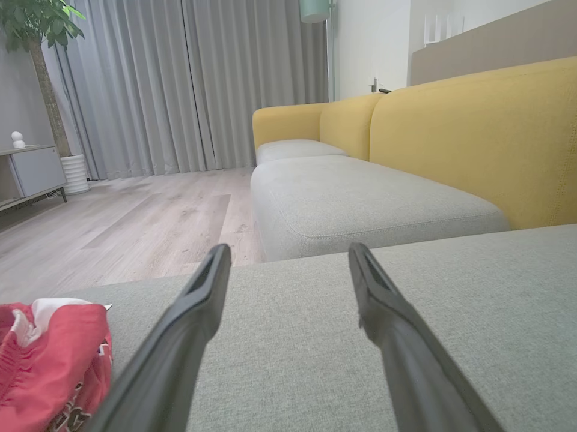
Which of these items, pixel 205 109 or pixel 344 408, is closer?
pixel 344 408

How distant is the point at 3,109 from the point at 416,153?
3.158m

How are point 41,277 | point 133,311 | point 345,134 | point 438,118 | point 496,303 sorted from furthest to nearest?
point 345,134 → point 41,277 → point 438,118 → point 133,311 → point 496,303

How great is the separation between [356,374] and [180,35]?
3.848m

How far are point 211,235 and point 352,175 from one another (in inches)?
34.03

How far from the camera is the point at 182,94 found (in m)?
3.386

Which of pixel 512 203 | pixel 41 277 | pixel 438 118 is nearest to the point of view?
pixel 512 203

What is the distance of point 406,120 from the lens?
1269 mm

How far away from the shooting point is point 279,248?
0.723 meters

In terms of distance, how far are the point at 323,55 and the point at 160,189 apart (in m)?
2.386

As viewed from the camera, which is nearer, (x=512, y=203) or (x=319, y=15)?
(x=512, y=203)

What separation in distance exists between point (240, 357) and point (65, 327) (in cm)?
13.4

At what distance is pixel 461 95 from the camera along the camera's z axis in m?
0.941

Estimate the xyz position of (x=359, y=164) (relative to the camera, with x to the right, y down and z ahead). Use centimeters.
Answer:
(30.3, -21.9, 126.6)

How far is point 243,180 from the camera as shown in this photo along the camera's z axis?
2.930 metres

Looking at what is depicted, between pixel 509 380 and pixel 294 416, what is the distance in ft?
0.538

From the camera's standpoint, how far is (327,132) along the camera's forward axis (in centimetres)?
252.2

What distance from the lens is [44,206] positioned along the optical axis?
2440 millimetres

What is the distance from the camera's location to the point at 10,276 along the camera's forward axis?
49.53 inches

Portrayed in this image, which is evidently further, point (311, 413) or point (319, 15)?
point (319, 15)

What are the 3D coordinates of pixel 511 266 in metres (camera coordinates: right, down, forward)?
(0.283, 0.064, 0.363)

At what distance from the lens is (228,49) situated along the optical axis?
10.885ft

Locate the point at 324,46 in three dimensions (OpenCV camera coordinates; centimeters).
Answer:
(41.8, -195.5, 343.8)
